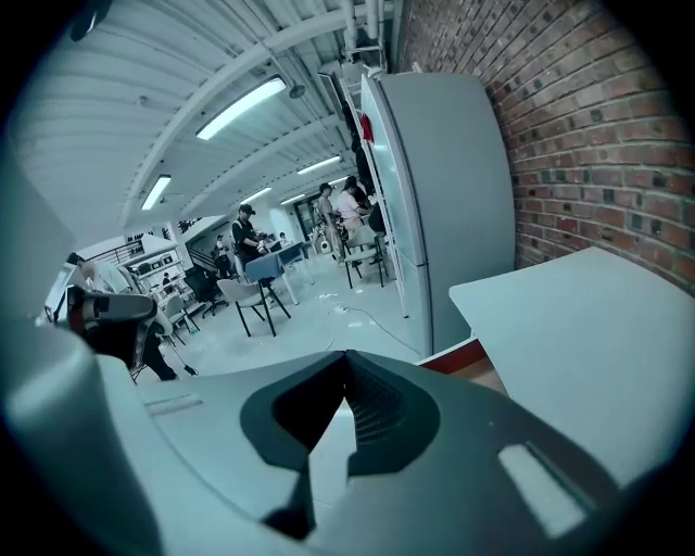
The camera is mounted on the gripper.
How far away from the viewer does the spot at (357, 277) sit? That's 2614 mm.
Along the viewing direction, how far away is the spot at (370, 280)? 2367 mm from the camera.
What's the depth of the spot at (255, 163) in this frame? 2865 mm from the camera.
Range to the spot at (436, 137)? Its depth is about 481 mm.
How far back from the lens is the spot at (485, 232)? The spot at (485, 232) sits about 588 mm away.
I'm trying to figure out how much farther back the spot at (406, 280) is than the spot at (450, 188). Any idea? Estimated 471 mm.
